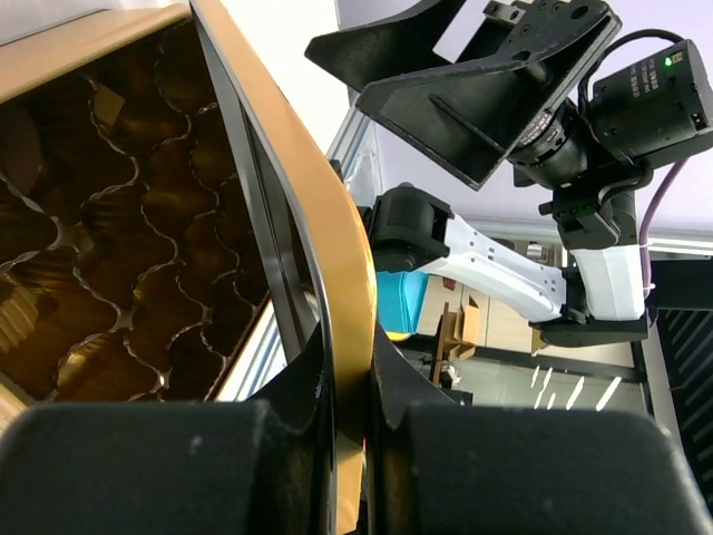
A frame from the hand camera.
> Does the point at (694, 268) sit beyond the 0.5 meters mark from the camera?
Yes
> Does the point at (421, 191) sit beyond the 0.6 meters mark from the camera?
No
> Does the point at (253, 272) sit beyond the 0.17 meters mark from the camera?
Yes
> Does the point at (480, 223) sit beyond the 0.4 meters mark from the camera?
Yes
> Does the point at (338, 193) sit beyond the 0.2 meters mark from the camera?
No
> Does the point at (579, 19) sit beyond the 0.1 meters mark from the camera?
Yes
